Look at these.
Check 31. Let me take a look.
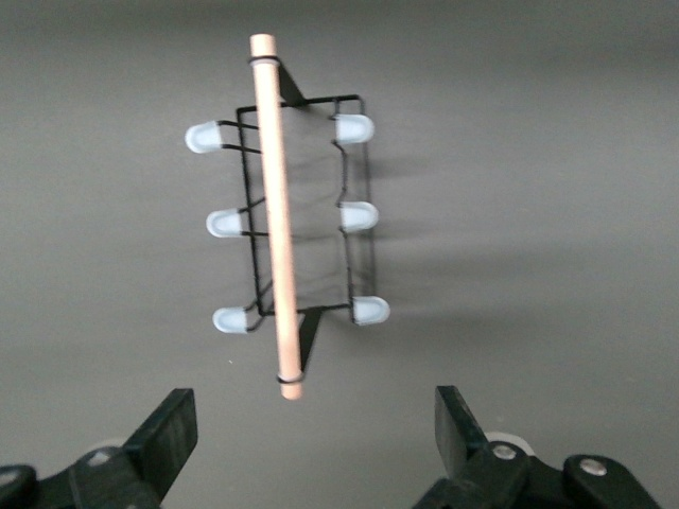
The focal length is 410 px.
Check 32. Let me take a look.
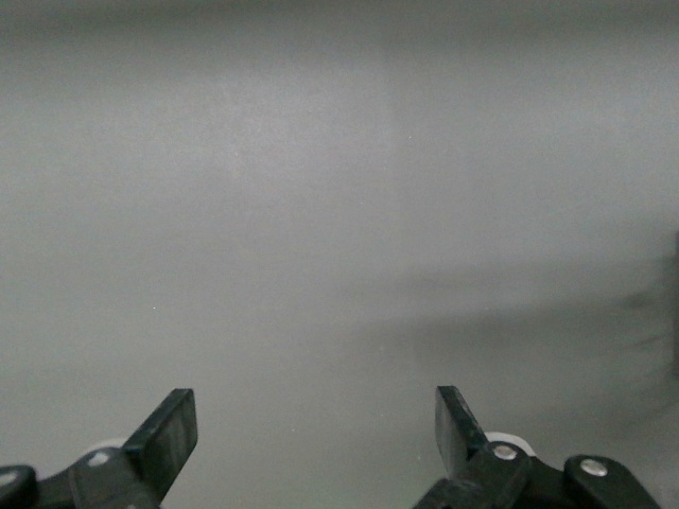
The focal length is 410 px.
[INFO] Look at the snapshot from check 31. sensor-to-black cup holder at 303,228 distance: 45 cm
